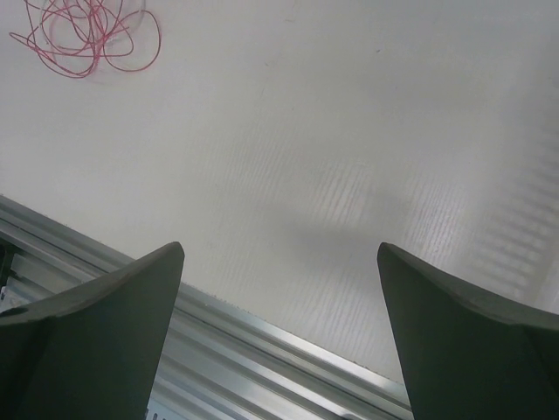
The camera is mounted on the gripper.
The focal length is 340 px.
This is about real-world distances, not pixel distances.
The direct distance between the spot at pixel column 67, row 272 and the spot at pixel column 551, row 201 works out to 473 mm.
Between the spot at pixel column 435, row 340 and the spot at pixel column 67, row 272, the more distant from the lens is the spot at pixel column 67, row 272.
The camera sees the spot at pixel column 551, row 201 at a depth of 255 mm.
The spot at pixel column 341, row 87 has a depth from the camera of 297 mm.
The direct distance between the spot at pixel column 392, row 131 and the spot at pixel column 394, row 353 works out to 191 mm.
The camera sees the spot at pixel column 392, row 131 at a depth of 286 mm.
From the viewpoint of this photo, the spot at pixel column 394, row 353 is 288 mm away.
